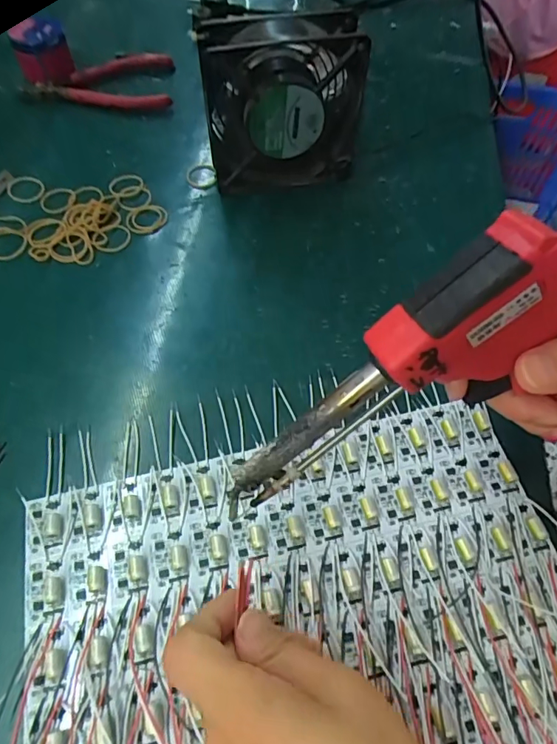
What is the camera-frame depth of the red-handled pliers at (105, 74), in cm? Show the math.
Edges: (22, 94), (166, 94)
Physical size across the line of sight ~ 14.2 cm
Size in the image = 166 - 22 = 144 px
Focal length ~ 490 px
Distance from the camera = focal length * physical size / size in the image = 490 * 14.2 / 144 = 48.3 cm
